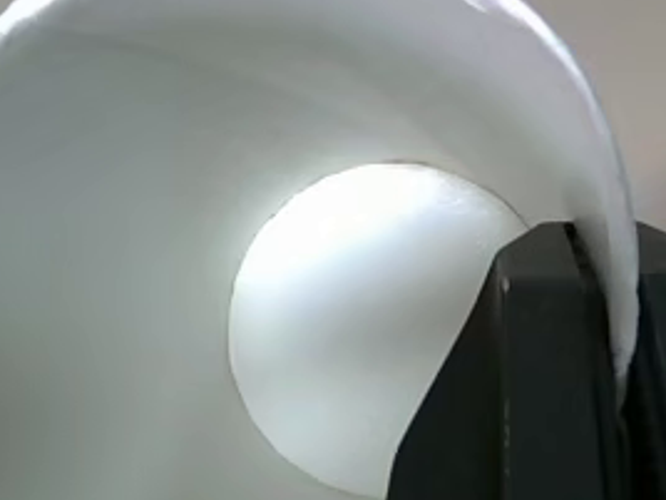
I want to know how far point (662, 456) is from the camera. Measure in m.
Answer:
About 0.062 metres.
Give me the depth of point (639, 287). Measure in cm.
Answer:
7.2 centimetres, roughly.
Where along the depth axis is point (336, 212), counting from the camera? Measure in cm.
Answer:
Roughly 13.4 centimetres.
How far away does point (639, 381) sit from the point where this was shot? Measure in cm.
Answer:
Roughly 6.7 centimetres.
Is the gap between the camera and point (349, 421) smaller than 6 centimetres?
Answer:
No.
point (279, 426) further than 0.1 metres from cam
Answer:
Yes.
